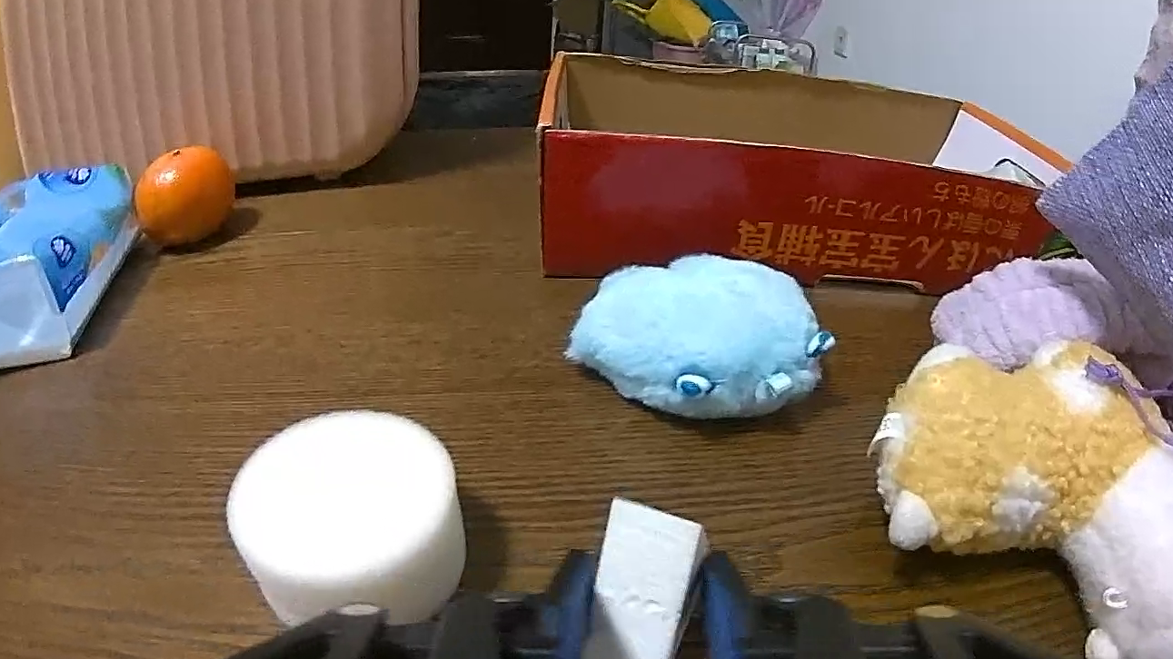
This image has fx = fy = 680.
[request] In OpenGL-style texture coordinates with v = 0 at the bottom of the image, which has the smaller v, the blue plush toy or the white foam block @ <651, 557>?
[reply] the white foam block
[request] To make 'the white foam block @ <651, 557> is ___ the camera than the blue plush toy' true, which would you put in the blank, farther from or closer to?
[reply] closer to
